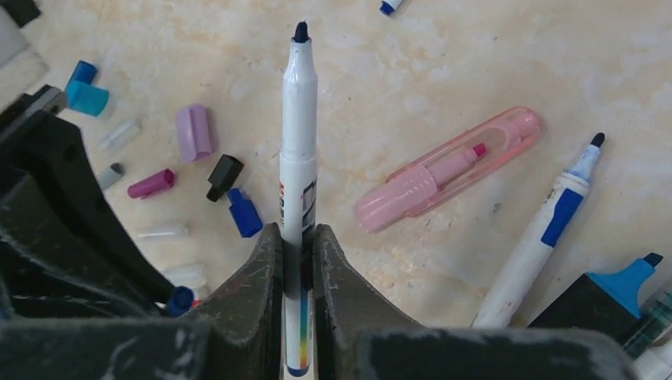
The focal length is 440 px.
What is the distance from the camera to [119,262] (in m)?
0.208

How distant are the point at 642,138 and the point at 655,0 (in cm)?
6.9

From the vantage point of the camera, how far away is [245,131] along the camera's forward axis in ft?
1.018

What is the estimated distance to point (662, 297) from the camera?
202 millimetres

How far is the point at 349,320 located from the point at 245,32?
289 mm

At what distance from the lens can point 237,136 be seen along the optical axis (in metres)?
0.313

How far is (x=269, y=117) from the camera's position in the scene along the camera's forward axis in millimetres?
303

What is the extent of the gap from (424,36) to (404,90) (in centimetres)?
3.4

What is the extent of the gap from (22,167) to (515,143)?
0.223 metres

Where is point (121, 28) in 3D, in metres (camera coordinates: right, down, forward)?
(-0.191, -0.144, 0.378)

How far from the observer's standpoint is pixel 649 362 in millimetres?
198

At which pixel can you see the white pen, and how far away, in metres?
(298, 130), 0.106 metres

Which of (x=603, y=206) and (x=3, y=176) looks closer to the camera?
(x=3, y=176)

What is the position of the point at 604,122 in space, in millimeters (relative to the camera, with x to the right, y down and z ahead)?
(132, -33, 222)

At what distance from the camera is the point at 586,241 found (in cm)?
22.0

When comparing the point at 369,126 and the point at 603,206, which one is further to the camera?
the point at 369,126

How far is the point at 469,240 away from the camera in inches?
9.53

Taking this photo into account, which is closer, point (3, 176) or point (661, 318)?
point (3, 176)
